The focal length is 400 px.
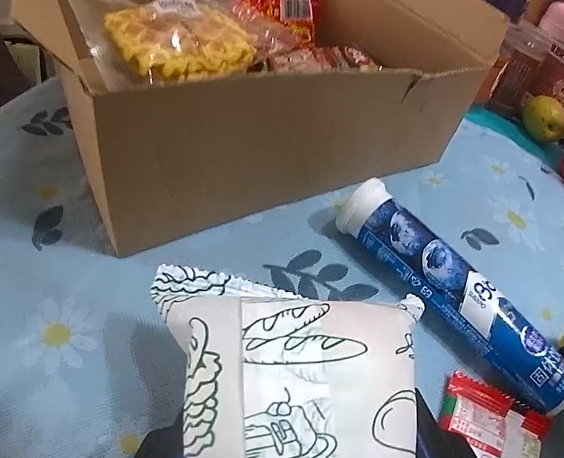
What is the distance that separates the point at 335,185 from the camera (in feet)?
0.734

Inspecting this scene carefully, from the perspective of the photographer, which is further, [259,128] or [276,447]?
[259,128]

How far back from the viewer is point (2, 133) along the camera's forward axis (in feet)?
0.701

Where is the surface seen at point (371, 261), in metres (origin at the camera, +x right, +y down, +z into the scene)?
(0.045, 0.016, 0.196)

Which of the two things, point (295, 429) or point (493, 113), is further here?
point (493, 113)

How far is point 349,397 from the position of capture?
84 millimetres

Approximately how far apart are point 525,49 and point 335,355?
41.6 centimetres

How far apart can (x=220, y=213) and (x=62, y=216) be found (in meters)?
0.083

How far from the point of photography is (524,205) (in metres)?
0.266

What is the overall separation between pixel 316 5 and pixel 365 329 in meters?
0.330

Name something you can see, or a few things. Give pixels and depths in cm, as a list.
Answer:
- open cardboard box (277, 149): 17.5 cm
- white bread packet (297, 423): 8.0 cm

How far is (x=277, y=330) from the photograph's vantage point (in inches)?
3.65

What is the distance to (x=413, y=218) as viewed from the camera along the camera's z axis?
0.184 metres

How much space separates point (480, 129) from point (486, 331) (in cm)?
24.4

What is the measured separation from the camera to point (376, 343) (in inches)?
3.71

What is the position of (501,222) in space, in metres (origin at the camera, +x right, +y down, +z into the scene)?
(0.148, -0.009, 0.243)

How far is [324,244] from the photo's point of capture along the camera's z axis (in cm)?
19.9
